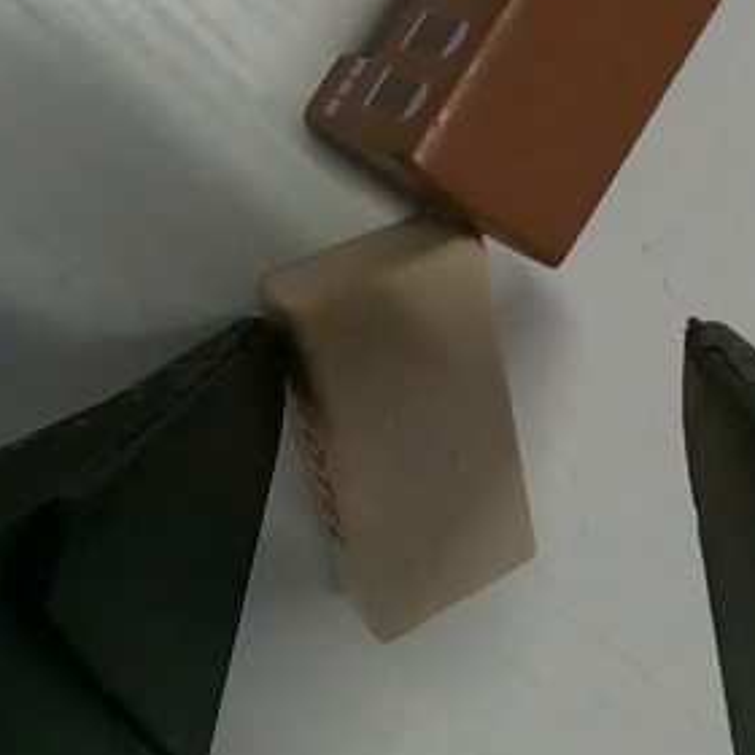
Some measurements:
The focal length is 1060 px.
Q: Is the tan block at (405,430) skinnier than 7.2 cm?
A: Yes.
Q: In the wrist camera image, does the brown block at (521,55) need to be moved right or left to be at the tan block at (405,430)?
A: left
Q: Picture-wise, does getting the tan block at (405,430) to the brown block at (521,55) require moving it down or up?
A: up
